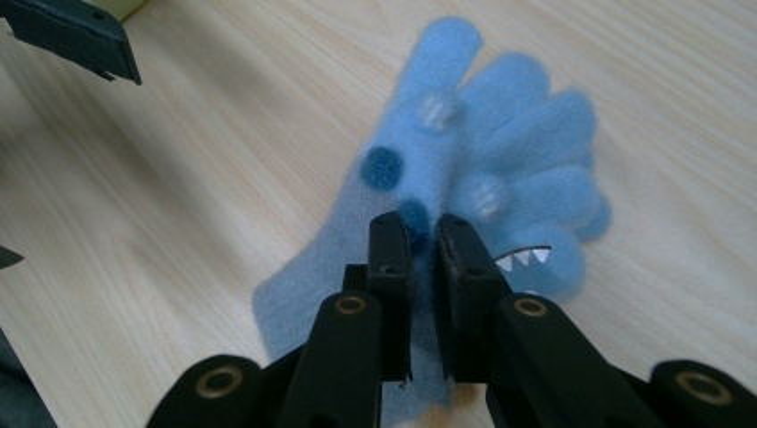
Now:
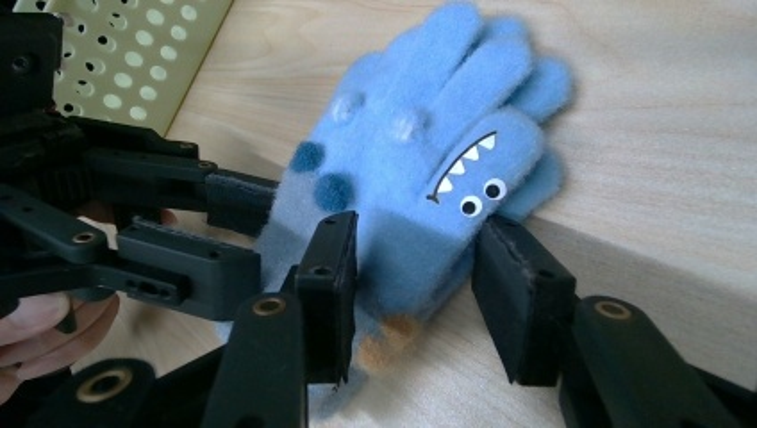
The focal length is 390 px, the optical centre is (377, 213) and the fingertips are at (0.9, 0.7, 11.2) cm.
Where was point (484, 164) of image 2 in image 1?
[531, 273]
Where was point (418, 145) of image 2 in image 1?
[492, 227]
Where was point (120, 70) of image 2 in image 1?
out of view
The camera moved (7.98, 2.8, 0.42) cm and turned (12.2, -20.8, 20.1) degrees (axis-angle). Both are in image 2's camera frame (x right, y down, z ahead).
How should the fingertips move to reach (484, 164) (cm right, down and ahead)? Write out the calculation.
Match in image 1: (531, 273)
Lens distortion: small
Corrected for the turn = (531, 273) rotated by (-12.2, 20.8, -20.1) degrees = (778, 283)
Disparity in x = 778 − 484 = 294 px
Pixels from centre = 778 − 377 = 401 px
Depth = (focal length × move right − pixels from centre × move ahead) ÷ disparity = (390 × 7.98 − 401 × 0.42) ÷ 294 = (3112.2 − 168.42) ÷ 294 = 2943.78 ÷ 294 = 10.0 cm
Right of the camera = (x − centre x) × depth ÷ focal length = (484 − 377) × 10.0 ÷ 390 = 2.7 cm
Down from the camera = (y − centre y) × depth ÷ focal length = (164 − 213) × 10.0 ÷ 390 = -1.3 cm
Offset = (right, down, depth) − fingertips = (2.7, -1.3, 10.0) − (0.9, 0.7, 11.2) = (1.8, -2.0, -1.2) cm
Between the fingers? no
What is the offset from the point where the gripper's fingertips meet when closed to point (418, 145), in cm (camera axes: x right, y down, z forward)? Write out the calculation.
Match in image 1: (492, 227)
Lens distortion: small
Corrected for the turn = (492, 227) rotated by (-12.2, 20.8, -20.1) degrees = (689, 244)
Disparity in x = 689 − 418 = 271 px
Pixels from centre = 689 − 377 = 312 px
Depth = (focal length × move right − pixels from centre × move ahead) ÷ disparity = (390 × 7.98 − 312 × 0.42) ÷ 271 = (3112.2 − 131.04) ÷ 271 = 2981.16 ÷ 271 = 11.0 cm
Right of the camera = (x − centre x) × depth ÷ focal length = (418 − 377) × 11.0 ÷ 390 = 1.2 cm
Down from the camera = (y − centre y) × depth ÷ focal length = (145 − 213) × 11.0 ÷ 390 = -1.9 cm
Offset = (right, down, depth) − fingertips = (1.2, -1.9, 11.0) − (0.9, 0.7, 11.2) = (0.3, -2.6, -0.2) cm
Between the fingers? no
